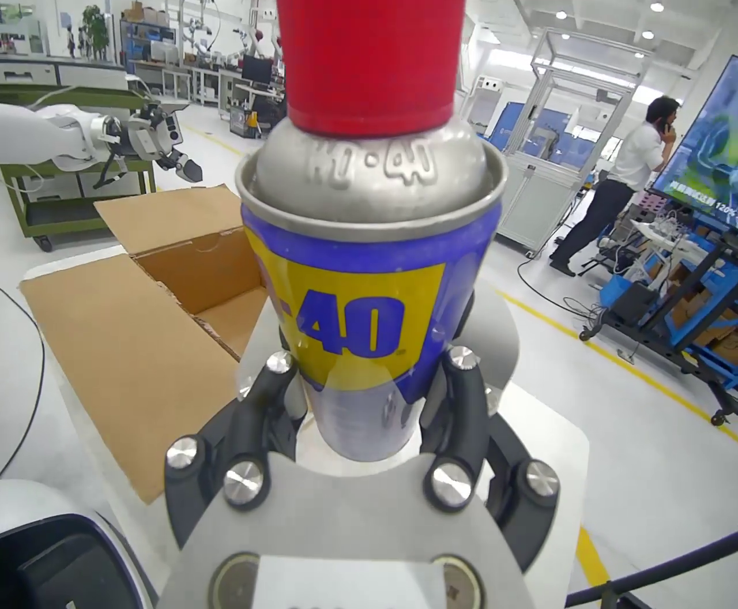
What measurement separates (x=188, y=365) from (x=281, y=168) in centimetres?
26.8

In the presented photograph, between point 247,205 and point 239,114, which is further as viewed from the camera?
point 239,114

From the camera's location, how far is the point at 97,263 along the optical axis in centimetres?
33.2

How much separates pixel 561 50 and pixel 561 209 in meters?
1.67

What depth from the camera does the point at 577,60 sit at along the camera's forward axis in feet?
7.97

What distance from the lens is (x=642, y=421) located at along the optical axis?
1439mm

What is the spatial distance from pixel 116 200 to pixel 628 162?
356.5 centimetres

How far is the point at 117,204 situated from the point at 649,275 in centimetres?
344.1

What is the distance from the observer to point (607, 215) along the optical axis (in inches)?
99.85

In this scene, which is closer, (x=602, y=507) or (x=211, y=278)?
(x=211, y=278)

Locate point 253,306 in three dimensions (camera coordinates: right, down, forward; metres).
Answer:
(-0.213, 0.024, 0.555)

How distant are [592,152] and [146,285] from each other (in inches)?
142.71

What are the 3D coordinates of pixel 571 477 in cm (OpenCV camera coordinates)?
(34.8, 29.9, 41.9)

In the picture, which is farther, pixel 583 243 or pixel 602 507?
pixel 583 243

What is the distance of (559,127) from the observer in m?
2.89

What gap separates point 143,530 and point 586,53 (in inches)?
165.51

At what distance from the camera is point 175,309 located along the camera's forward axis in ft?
1.02

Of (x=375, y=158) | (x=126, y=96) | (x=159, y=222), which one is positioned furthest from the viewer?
(x=126, y=96)

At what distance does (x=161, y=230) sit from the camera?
1.340 ft

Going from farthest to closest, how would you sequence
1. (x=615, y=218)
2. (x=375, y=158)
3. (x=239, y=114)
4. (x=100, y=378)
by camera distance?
(x=239, y=114)
(x=615, y=218)
(x=100, y=378)
(x=375, y=158)

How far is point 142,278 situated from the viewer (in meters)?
0.33

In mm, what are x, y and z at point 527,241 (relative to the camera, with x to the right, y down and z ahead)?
(1872, -593, 2985)

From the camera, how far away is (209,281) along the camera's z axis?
488mm
